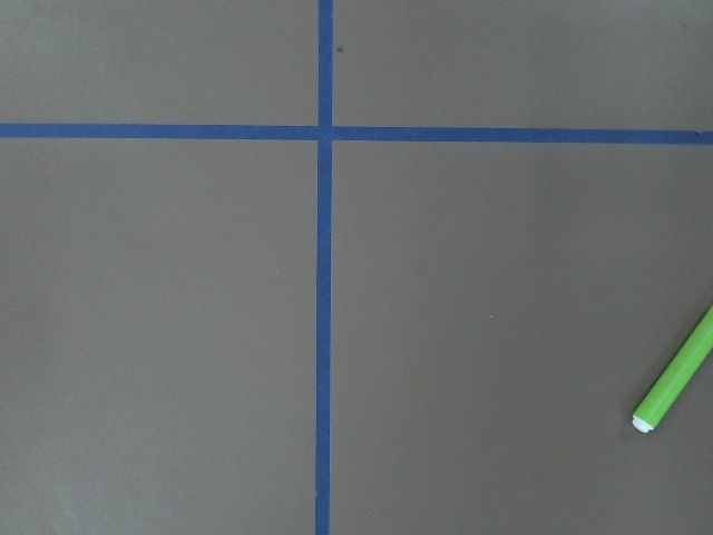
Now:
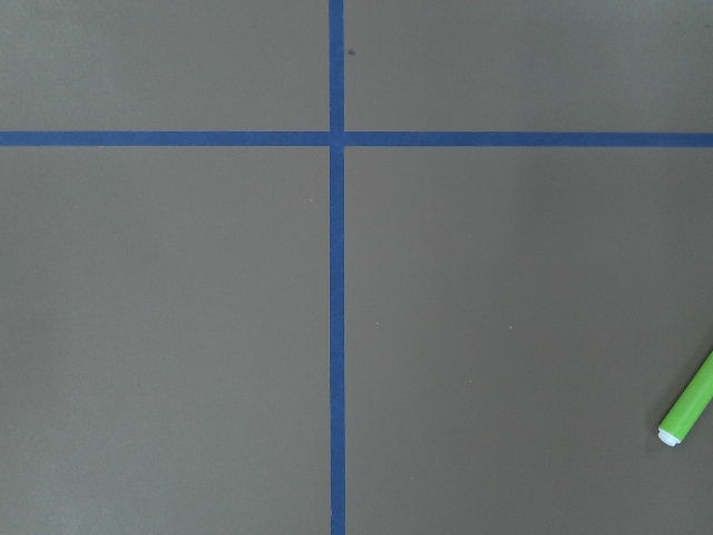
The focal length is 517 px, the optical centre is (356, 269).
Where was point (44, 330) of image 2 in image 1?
[41, 315]
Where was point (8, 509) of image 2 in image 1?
[5, 487]
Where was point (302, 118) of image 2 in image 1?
[292, 113]
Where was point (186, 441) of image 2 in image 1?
[177, 424]
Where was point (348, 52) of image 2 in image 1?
[336, 50]
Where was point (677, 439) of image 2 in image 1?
[650, 426]
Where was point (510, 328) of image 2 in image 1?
[491, 318]
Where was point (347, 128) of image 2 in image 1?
[334, 123]
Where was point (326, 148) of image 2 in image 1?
[315, 142]
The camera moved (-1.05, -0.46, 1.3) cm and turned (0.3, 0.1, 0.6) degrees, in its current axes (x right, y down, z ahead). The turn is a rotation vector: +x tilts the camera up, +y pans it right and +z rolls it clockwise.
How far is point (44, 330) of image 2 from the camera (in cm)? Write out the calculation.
In image 1: (41, 315)
Lens distortion: small
Without the rotation = (41, 315) rotated by (-0.3, -0.1, -0.6) degrees = (40, 321)
Disparity in y = 321 − 330 = -9 px, too small to triangulate
Depth by eye ≈ 35.5 cm
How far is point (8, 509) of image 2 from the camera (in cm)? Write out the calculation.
In image 1: (5, 487)
Lens distortion: small
Without the rotation = (5, 487) rotated by (-0.3, -0.1, -0.6) degrees = (5, 494)
Disparity in y = 494 − 509 = -15 px
Pixels from centre = 494 − 269 = 225 px
Depth = (focal length × move down − pixels from centre × move ahead) ÷ disparity = (517 × (-0.46) − 225 × 1.3) ÷ (-15) = (-237.82 − 292.5) ÷ (-15) = -530.32 ÷ (-15) = 35.4 cm
